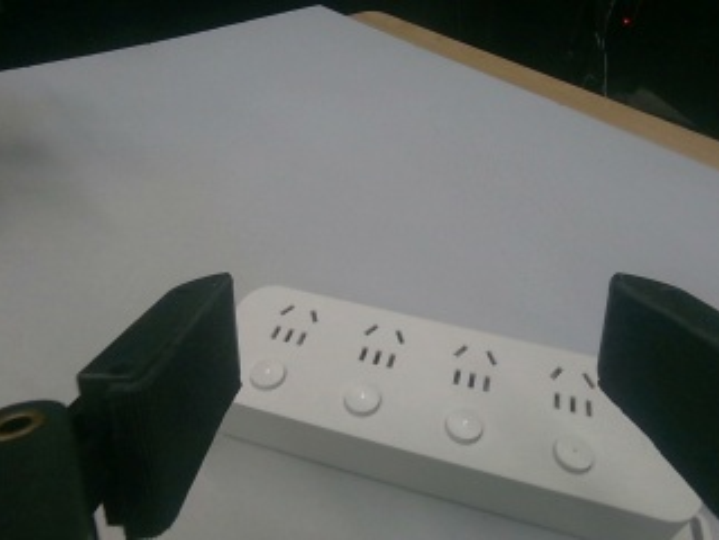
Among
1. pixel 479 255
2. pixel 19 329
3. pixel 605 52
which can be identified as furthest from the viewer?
pixel 605 52

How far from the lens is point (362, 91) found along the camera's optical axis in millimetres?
490

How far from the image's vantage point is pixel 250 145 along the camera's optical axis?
1.331 ft

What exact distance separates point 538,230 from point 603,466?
7.25 inches

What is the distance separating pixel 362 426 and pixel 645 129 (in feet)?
1.36

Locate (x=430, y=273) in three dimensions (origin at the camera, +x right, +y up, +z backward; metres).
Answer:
(0.043, -0.002, -0.298)

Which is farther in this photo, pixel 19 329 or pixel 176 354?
pixel 19 329

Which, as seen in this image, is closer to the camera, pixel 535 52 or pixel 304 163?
pixel 304 163

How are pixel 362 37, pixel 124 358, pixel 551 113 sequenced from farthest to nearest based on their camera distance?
pixel 362 37
pixel 551 113
pixel 124 358

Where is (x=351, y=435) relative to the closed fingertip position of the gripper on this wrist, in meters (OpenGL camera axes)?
(-0.013, -0.057, -0.075)

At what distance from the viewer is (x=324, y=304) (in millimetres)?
236

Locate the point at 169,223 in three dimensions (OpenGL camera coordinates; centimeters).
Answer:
(-12.7, 3.1, -32.8)

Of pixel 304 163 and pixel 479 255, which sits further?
pixel 304 163

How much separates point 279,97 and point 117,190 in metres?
0.19

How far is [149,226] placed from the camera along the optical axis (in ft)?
1.07

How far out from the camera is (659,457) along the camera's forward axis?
18.1 cm

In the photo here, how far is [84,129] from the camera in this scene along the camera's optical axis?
42.0 centimetres

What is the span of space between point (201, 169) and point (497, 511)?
12.15 inches

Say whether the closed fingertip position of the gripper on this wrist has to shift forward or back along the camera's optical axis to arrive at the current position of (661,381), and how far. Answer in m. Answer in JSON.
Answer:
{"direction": "back", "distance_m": 0.032}

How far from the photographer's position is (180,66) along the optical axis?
1.727 ft

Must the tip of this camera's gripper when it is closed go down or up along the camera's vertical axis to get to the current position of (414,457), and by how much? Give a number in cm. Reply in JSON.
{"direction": "down", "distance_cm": 6.5}

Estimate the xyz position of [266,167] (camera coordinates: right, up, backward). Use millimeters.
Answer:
(-72, 80, -381)

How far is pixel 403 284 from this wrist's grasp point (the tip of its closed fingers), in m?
0.18

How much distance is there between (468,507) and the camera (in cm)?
19.7

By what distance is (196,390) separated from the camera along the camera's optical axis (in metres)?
0.08

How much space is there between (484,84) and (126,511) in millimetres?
525

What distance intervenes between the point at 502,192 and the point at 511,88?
0.641 ft
